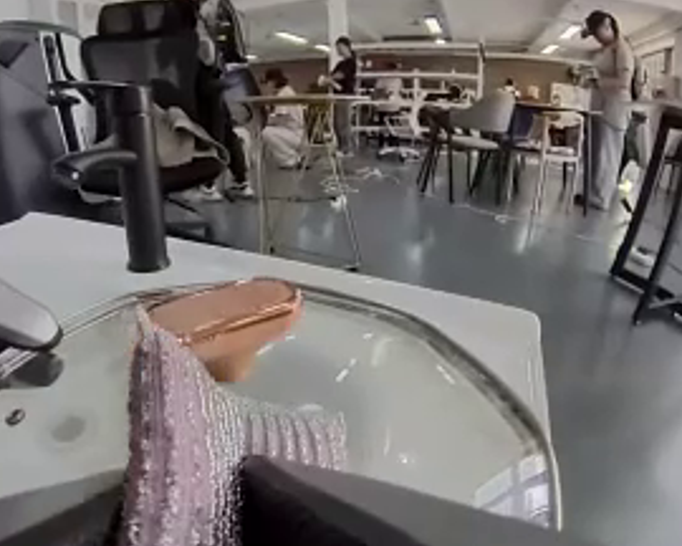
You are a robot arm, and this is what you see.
- What's the front-to-back distance from the handle at x=221, y=319 to point x=458, y=476, relative to the camera, in millimeters?
- ~33 millimeters
- Tell me if point x=41, y=94 is farther away than point x=367, y=372. (yes/no)
- yes
- Which is at less depth: point x=46, y=418 or point x=402, y=294?
- point x=46, y=418
- How far does the camera sit from point x=367, y=188, in millimeters?
- ~2962 millimeters
- Could you work out the distance between point x=367, y=372 and the handle at x=221, y=319, in millimeters?
- ~123 millimeters
- For this image, determine the depth of point x=450, y=117. Answer in millimeters.
- ~2588 millimeters
- What's the distance between point x=402, y=294 and point x=458, y=476, in millimeters?
- ~161 millimeters
